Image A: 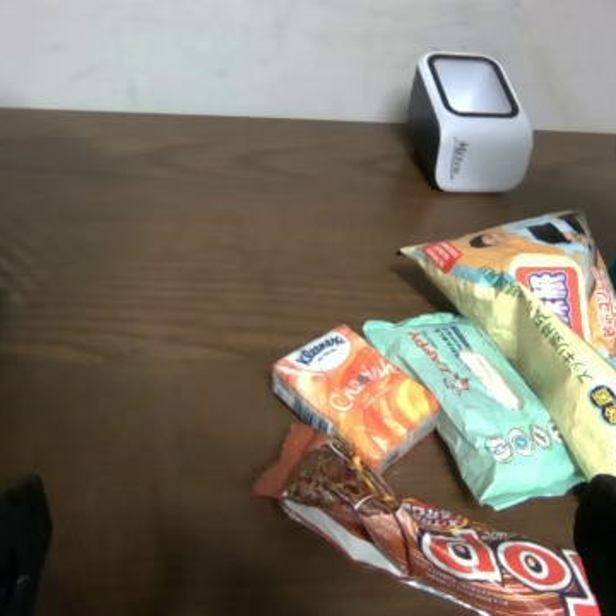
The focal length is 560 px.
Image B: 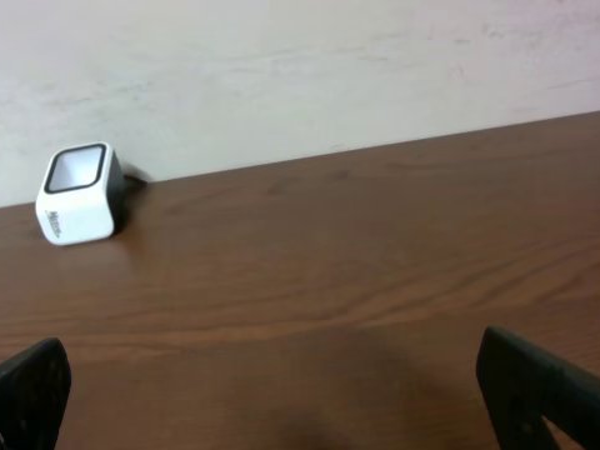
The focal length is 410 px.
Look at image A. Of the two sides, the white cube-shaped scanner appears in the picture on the right.
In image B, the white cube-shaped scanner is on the left.
